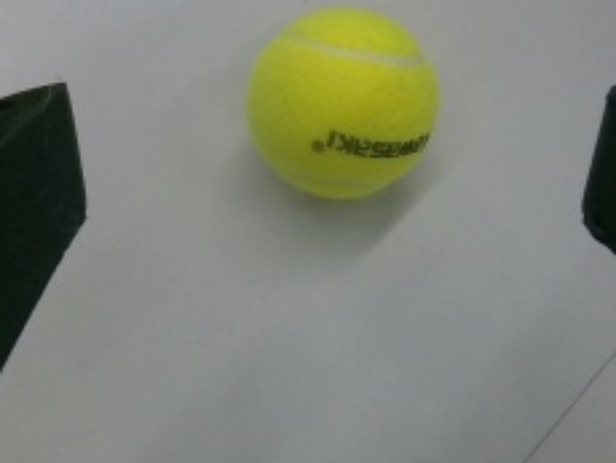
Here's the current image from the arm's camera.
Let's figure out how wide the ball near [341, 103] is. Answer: About 6.3 cm.
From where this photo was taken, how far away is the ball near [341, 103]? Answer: Depth: 17.7 cm.
